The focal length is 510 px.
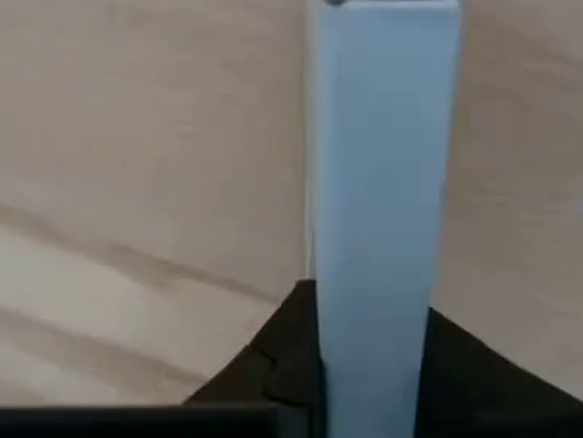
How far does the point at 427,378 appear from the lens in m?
0.068

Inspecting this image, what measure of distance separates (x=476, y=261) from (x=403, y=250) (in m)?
0.099

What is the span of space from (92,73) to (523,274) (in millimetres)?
146

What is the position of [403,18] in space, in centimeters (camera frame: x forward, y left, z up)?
(5.7, -1.3, 2.2)

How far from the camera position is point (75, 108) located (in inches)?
6.55

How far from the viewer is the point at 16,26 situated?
159mm

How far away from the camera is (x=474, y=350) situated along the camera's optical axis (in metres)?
0.072

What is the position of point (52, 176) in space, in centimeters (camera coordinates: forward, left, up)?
(18.0, 8.4, 1.5)

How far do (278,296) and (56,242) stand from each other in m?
0.087

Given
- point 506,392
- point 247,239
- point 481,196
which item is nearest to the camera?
point 506,392

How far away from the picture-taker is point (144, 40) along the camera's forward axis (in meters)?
0.151

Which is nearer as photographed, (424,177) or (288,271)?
(424,177)

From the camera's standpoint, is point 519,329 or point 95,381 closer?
point 519,329

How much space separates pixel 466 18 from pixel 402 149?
0.085 metres

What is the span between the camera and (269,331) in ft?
0.264

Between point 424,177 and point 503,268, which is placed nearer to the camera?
point 424,177

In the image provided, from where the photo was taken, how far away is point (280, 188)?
161 millimetres

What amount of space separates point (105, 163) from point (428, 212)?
0.445 ft

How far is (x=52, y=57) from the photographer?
0.161 meters

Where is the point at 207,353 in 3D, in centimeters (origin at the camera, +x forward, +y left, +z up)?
(19.9, 3.2, -5.2)

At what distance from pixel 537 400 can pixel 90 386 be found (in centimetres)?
20.9

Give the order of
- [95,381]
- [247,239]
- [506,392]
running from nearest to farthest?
1. [506,392]
2. [247,239]
3. [95,381]

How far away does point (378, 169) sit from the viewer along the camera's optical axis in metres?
0.063
